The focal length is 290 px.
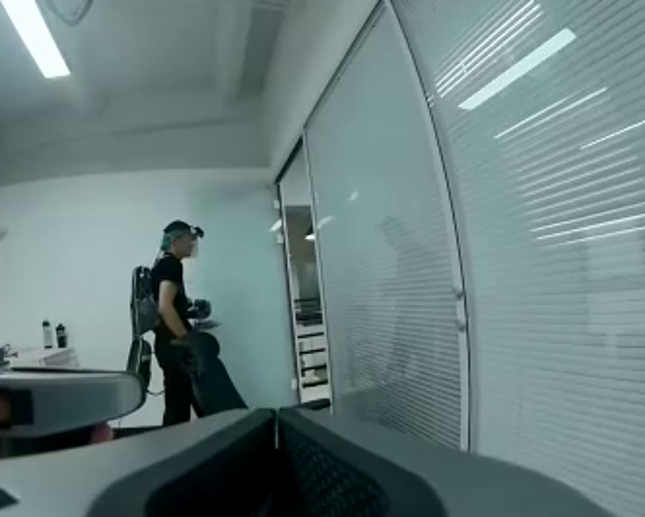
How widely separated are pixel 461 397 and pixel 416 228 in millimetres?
596

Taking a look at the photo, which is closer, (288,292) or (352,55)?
(352,55)

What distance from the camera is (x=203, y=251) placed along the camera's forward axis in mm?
2471

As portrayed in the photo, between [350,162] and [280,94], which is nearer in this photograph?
[350,162]

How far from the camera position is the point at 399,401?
118.4 centimetres

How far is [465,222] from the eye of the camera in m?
0.86

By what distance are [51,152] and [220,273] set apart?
2104 mm

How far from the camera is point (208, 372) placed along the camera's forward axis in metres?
1.10

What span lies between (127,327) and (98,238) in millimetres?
841

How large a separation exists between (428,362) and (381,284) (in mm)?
394

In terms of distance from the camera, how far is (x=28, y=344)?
5.787 ft

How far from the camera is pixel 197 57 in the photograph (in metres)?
2.34

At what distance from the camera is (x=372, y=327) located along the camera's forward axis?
1.37m

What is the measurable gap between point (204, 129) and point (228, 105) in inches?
15.65

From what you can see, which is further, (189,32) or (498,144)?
(189,32)

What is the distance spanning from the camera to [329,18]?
1.45 meters

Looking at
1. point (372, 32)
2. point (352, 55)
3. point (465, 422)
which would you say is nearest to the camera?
point (465, 422)

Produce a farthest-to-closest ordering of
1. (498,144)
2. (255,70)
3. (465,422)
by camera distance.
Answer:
(255,70)
(465,422)
(498,144)

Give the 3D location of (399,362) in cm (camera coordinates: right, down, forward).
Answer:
(32.7, 43.2, 118.3)

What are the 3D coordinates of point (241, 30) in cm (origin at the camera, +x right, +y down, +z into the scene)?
(-61.3, -189.4, 202.0)

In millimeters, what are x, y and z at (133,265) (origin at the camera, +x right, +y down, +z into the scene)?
(-1633, 50, 2228)

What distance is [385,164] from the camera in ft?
3.95

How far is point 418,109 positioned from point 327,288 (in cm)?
113.5
